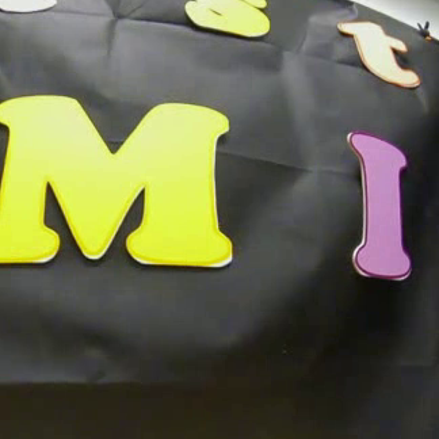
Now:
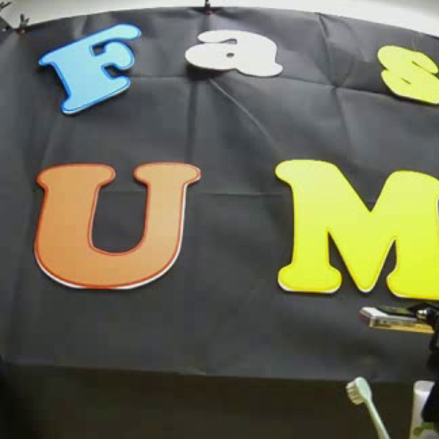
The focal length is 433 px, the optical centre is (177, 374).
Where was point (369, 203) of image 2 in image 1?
[114, 144]
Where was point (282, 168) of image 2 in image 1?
[3, 108]
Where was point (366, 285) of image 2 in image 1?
[95, 250]
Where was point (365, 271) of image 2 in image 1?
[95, 231]
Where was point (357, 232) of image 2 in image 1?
[89, 180]
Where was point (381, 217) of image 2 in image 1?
[128, 160]
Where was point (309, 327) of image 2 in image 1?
[12, 311]
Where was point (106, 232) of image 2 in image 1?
out of view
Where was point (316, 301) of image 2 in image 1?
[24, 275]
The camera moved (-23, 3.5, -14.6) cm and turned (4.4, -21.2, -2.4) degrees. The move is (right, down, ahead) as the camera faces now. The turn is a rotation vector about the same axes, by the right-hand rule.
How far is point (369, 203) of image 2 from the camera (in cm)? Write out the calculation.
Match in image 1: (114, 144)
Lens distortion: too large to triangulate
Estimated depth ~ 70.0 cm
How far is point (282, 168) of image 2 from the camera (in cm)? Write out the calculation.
Match in image 1: (3, 108)
Lens distortion: too large to triangulate
Estimated depth ~ 70.6 cm
